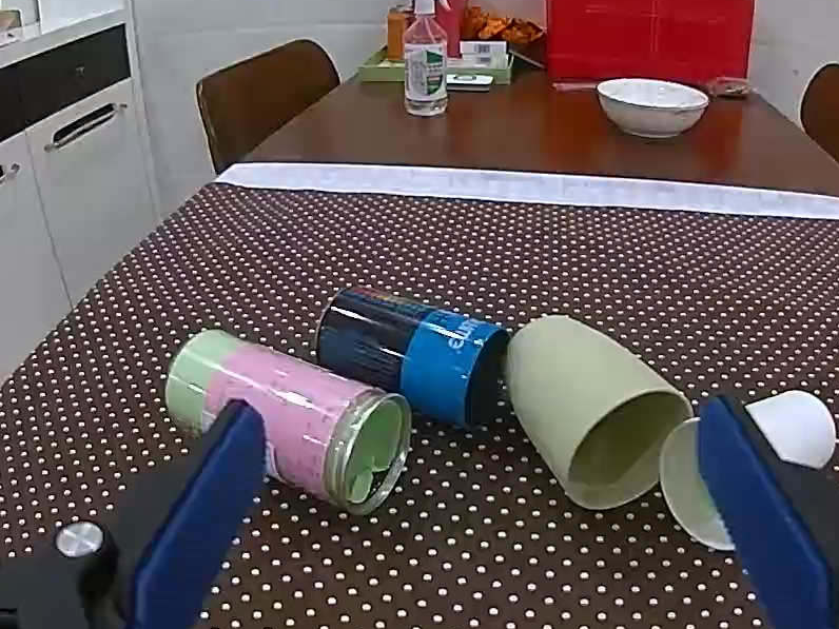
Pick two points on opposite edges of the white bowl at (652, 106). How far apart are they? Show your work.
Real span ≈ 14.9 cm
Edges: (600, 104), (702, 114)
Span in the image = √((702 − 600)² + (114 − 104)²) = 102 px
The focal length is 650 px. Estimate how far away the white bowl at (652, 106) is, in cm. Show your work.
Distance = focal length × real span / span in the image = 650 × 14.9 / 102 = 95.0 cm
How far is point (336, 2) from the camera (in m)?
1.435
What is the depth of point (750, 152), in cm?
87.1
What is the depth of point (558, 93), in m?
1.130
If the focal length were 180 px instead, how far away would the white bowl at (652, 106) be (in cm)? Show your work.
Distance = focal length × real span / span in the image = 180 × 14.9 / 102 = 26.3 cm
